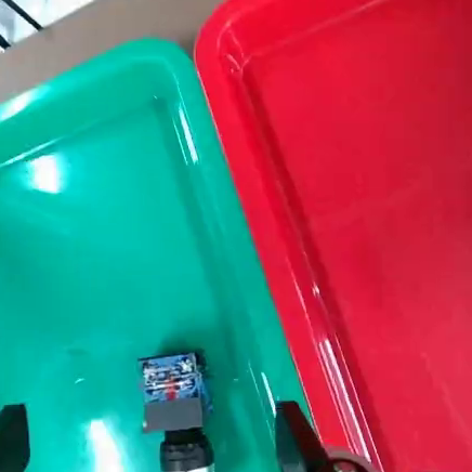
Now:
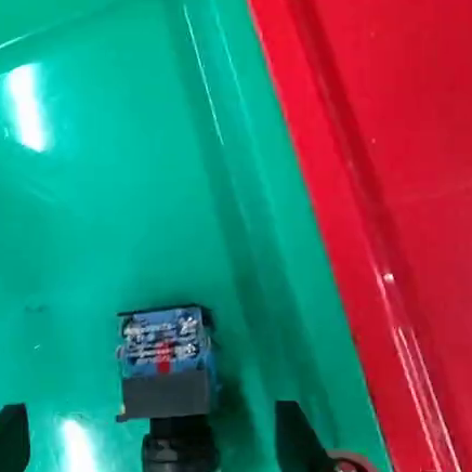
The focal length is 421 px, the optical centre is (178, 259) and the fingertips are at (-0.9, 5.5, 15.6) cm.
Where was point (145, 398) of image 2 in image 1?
[160, 418]
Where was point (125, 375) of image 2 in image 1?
[145, 401]
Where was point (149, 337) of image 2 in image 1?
[160, 375]
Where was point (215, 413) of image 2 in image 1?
[209, 425]
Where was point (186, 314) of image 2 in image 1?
[185, 358]
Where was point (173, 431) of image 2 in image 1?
[181, 439]
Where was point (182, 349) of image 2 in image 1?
[183, 382]
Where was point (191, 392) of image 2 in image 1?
[190, 412]
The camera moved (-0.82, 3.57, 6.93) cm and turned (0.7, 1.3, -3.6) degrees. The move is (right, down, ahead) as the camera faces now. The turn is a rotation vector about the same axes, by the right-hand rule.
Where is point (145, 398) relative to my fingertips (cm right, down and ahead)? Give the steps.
In image 1: (160, 418)
Lens distortion: small
Corrected for the turn = (160, 418) rotated by (-0.7, -1.3, 3.6) degrees = (140, 422)
Parallax in y = 422 - 398 = 24 px
Pixels from centre = 422 - 259 = 163 px
Depth = (focal length * move down - pixels from centre * move ahead) / parallax = (421 * 3.57 - 163 * 6.93) / 24 = (1502.97 - 1129.59) / 24 = 373.38 / 24 = 15.6 cm
Right of the camera = (x - centre x) * depth / focal length = (145 - 178) * 15.6 / 421 = -1.2 cm
Down from the camera = (y - centre y) * depth / focal length = (398 - 259) * 15.6 / 421 = 5.2 cm
Offset = (right, down, depth) - fingertips = (-1.2, 5.2, 15.6) - (-0.9, 5.5, 15.6) = (-0.3, -0.3, 0.0) cm
If I closed now, would that point be between the fingertips? yes
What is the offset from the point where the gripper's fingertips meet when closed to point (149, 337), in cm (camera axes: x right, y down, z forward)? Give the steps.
In image 1: (160, 375)
Lens distortion: small
Corrected for the turn = (160, 375) rotated by (-0.7, -1.3, 3.6) degrees = (143, 379)
Parallax in y = 379 - 337 = 42 px
Pixels from centre = 379 - 259 = 120 px
Depth = (focal length * move down - pixels from centre * move ahead) / parallax = (421 * 3.57 - 120 * 6.93) / 42 = (1502.97 - 831.6) / 42 = 671.37 / 42 = 16.0 cm
Right of the camera = (x - centre x) * depth / focal length = (149 - 178) * 16.0 / 421 = -1.1 cm
Down from the camera = (y - centre y) * depth / focal length = (337 - 259) * 16.0 / 421 = 3.0 cm
Offset = (right, down, depth) - fingertips = (-1.1, 3.0, 16.0) - (-0.9, 5.5, 15.6) = (-0.2, -2.5, 0.4) cm
If I closed now, would that point be between the fingertips? no
